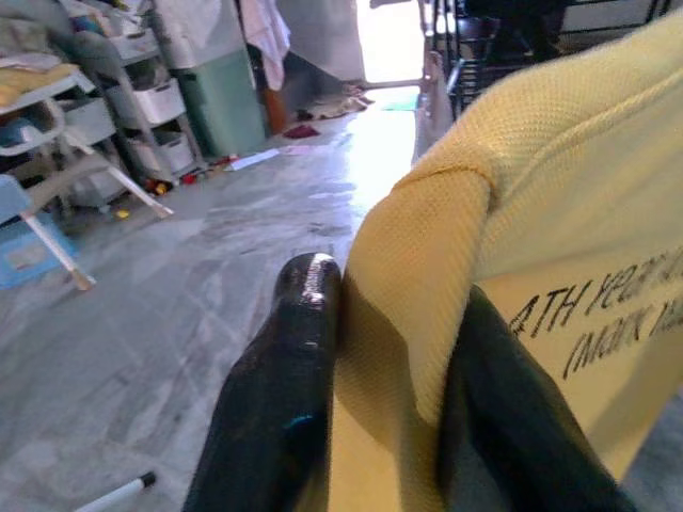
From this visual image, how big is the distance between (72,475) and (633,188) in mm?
1201

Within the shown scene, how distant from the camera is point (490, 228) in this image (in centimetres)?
8.1

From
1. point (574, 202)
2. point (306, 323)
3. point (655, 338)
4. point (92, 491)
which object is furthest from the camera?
point (92, 491)

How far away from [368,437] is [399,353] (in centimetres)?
2.0

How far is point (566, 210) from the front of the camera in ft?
0.304

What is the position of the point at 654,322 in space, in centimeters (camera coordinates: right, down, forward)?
(14.3, 3.2, 20.0)

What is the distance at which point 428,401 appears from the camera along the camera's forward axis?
2.66 inches

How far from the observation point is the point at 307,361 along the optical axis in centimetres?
6.0

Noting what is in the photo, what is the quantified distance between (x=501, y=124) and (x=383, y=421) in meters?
0.055

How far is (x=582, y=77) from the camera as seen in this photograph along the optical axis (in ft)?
0.255

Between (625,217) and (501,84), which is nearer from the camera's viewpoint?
(501,84)

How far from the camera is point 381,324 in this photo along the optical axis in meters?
0.077

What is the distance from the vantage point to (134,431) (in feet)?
3.373

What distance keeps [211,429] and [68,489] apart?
115.5 centimetres

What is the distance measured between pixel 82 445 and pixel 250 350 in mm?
1209

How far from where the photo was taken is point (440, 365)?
66mm

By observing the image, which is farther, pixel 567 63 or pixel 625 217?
pixel 625 217

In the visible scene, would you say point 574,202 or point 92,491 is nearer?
point 574,202

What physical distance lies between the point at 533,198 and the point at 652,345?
0.591 ft

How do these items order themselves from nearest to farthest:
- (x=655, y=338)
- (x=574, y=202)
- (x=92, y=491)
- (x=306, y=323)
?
1. (x=306, y=323)
2. (x=574, y=202)
3. (x=655, y=338)
4. (x=92, y=491)

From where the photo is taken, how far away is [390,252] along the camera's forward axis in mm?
75

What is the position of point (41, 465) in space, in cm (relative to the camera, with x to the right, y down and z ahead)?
(-69.6, 48.3, 98.7)

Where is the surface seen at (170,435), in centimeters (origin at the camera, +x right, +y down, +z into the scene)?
(-41.0, 42.4, 100.8)
